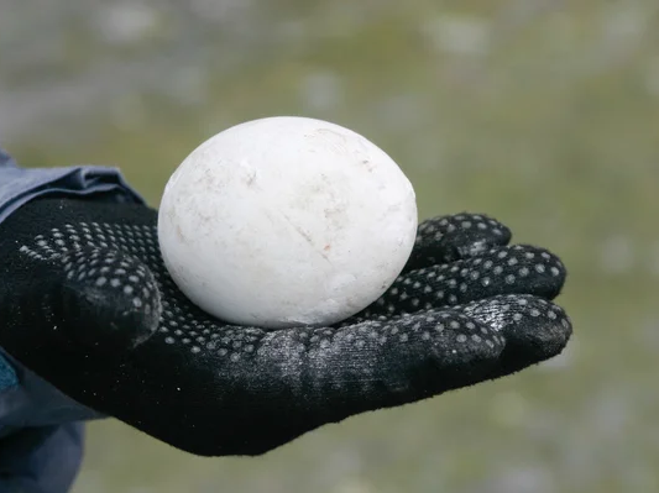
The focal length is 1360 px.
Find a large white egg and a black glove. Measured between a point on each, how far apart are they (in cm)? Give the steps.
Large white egg: at (287, 223), depth ≈ 44.5 cm
Black glove: at (256, 376), depth ≈ 41.1 cm
Gap in the image plane ≈ 4.8 cm
Depth gap = 44.5 − 41.1 = 3.4 cm
Straight-line distance = √(gap in the image plane² + depth gap²) = √(4.8² + 3.4²) = 5.9 cm
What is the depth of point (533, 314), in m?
0.41
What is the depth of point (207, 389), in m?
0.42
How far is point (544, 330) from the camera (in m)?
0.41
